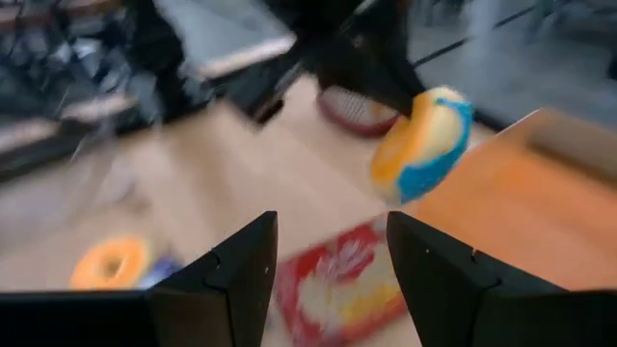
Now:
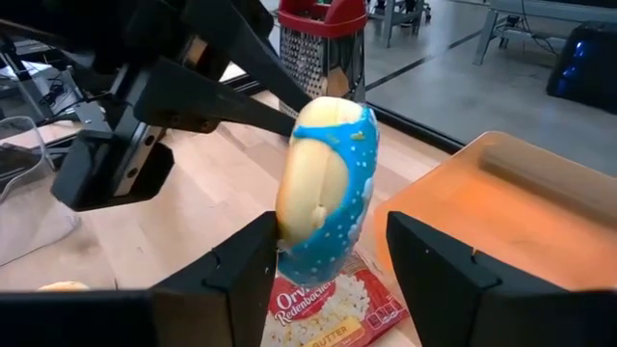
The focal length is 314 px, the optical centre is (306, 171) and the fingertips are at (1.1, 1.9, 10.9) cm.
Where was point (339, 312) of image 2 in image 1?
[376, 281]
